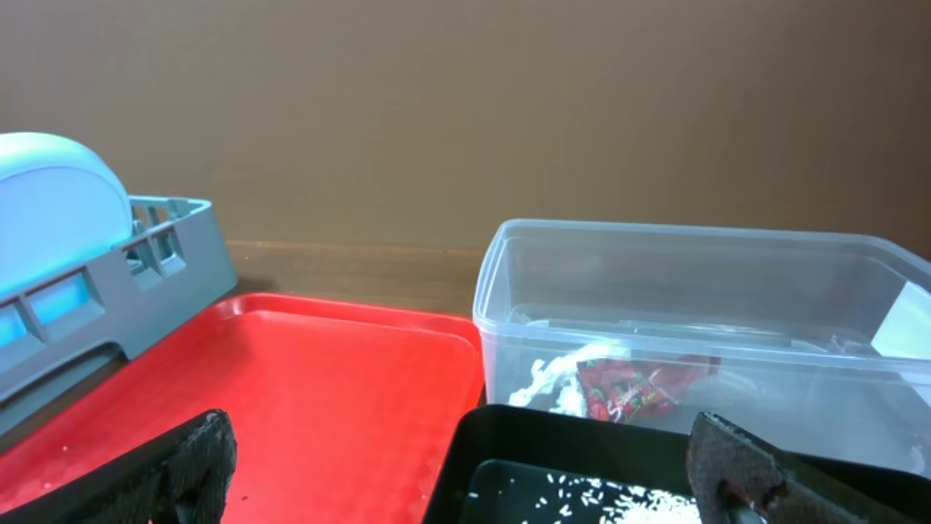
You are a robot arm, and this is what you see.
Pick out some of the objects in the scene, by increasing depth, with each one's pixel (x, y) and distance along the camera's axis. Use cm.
red plastic package: [614, 390], 28.6 cm
black plastic tray: [629, 454], 29.2 cm
light blue plate: [61, 207], 35.8 cm
red plastic tray: [339, 412], 36.2 cm
gray plastic dish rack: [66, 326], 37.6 cm
clear plastic container: [819, 344], 40.9 cm

